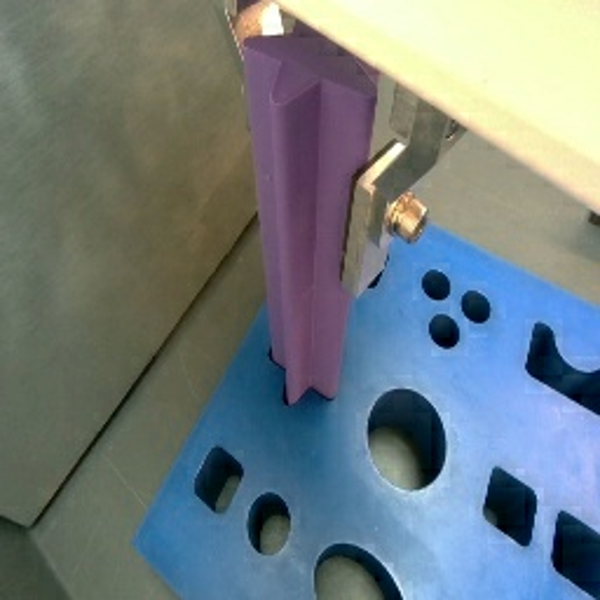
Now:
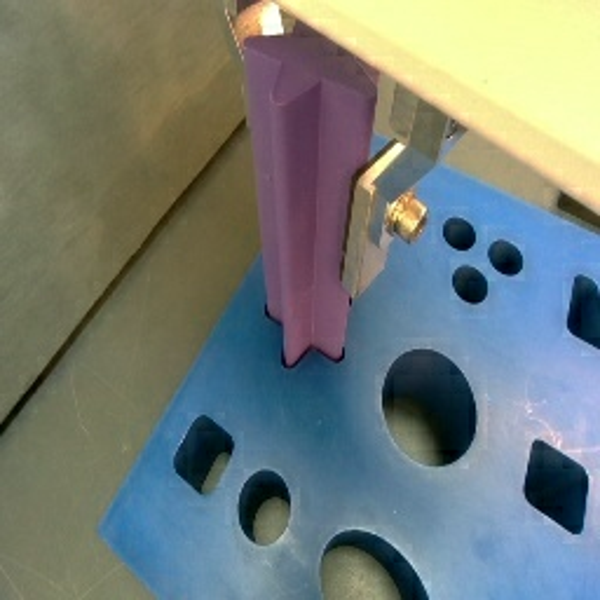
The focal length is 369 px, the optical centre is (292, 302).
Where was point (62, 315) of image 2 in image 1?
[173, 303]
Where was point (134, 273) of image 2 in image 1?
[226, 270]
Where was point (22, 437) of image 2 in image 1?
[145, 402]
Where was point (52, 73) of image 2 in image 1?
[171, 104]
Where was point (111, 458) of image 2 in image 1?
hidden
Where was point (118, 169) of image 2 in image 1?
[216, 183]
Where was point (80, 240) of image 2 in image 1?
[188, 241]
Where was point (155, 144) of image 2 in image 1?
[244, 161]
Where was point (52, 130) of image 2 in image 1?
[169, 150]
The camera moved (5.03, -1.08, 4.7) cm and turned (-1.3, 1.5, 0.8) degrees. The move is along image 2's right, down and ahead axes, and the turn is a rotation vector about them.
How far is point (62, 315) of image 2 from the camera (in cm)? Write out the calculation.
In image 1: (173, 303)
Lens distortion: small
Corrected for the turn = (173, 303) rotated by (1.3, -1.5, -0.8) degrees = (162, 296)
Shift in x = 162 - 62 = 100 px
Pixels from centre = 162 - 292 = -130 px
Depth = (focal length × move right - pixels from centre × move ahead) / shift = (369 × 5.03 - (-130) × 4.7) / 100 = (1856.07 - (-611)) / 100 = 2467.07 / 100 = 24.7 cm
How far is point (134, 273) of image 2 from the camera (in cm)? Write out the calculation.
In image 1: (226, 270)
Lens distortion: small, but non-square pixels can throw off triangulation
Estimated depth ≈ 27.0 cm
